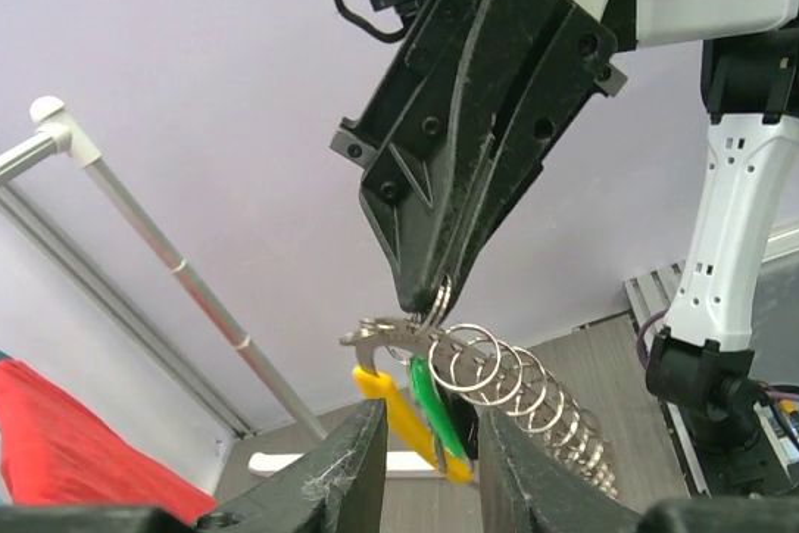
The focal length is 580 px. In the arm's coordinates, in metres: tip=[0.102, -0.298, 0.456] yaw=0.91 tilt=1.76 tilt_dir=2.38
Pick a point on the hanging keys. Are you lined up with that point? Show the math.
Hanging keys: at (436, 413)
Going straight down, the gripper lands: below the image
Offset right in the image ≈ -0.011 m
Offset up in the image ≈ 0.028 m
Image right, in the arm's axes = (cos(yaw), sin(yaw)) = (cos(0.91), sin(0.91)) = (0.614, 0.790)
Image up, in the arm's axes = (-sin(yaw), cos(yaw)) = (-0.790, 0.614)
Move = offset right × image right + offset up × image up = -0.011 × (0.614, 0.790) + 0.028 × (-0.790, 0.614) = (-0.029, 0.009) m
Goal = tip + move = (0.102, -0.298) + (-0.029, 0.009) = (0.073, -0.289) m
Length of the move = √((-0.029)² + 0.009²) = 0.030 m
Lined up (within 0.02 m)? 0.030 ≥ 0.02, so no
